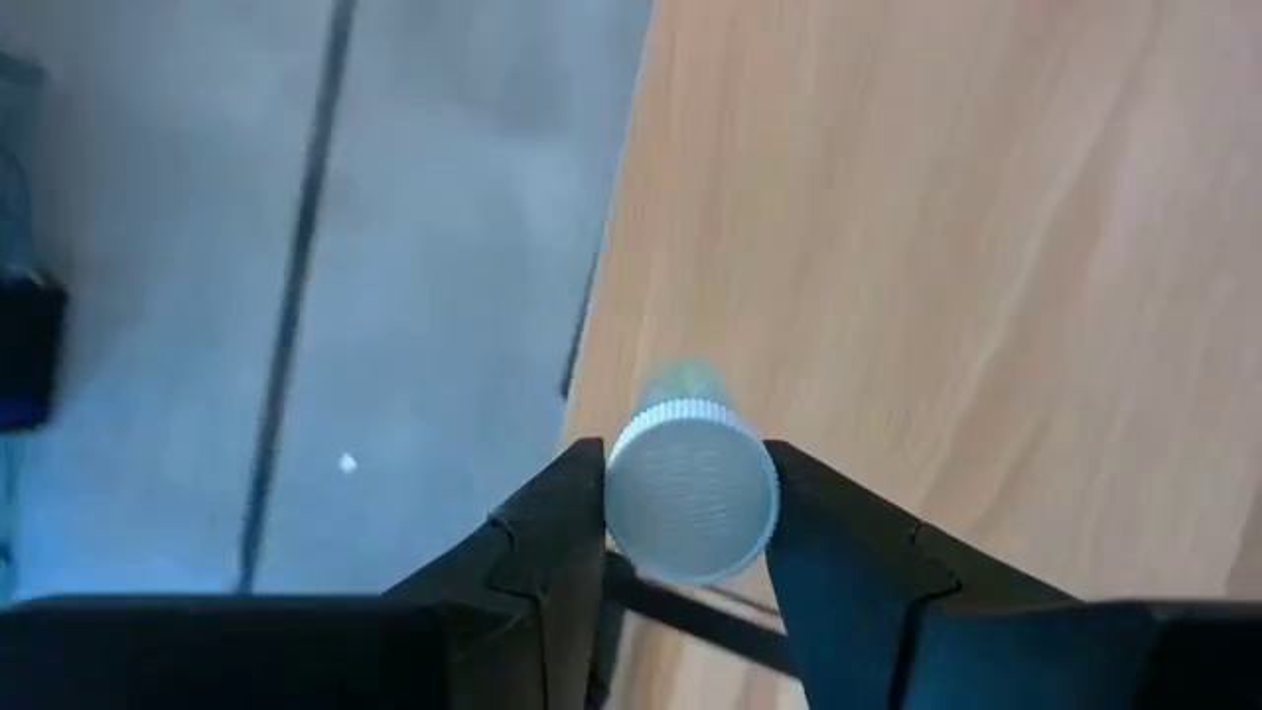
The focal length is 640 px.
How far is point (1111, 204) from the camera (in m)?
0.17
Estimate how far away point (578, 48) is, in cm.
130.8
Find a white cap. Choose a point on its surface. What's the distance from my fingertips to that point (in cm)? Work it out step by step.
Where the fingertips would meet: pixel (695, 472), depth: about 11.0 cm
White cap: pixel (691, 474), depth: about 8.9 cm
Forward = object depth - fingertip depth = 8.9 - 11.0 = -2.1 cm
Right of the fingertips: about -0.2 cm
Down from the fingertips: about -0.3 cm
Distance = sqrt(forward^2 + right^2 + down^2) = sqrt((-2.1)^2 + (-0.2)^2 + (-0.3)^2) = 2.1 cm
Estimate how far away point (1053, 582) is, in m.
0.18
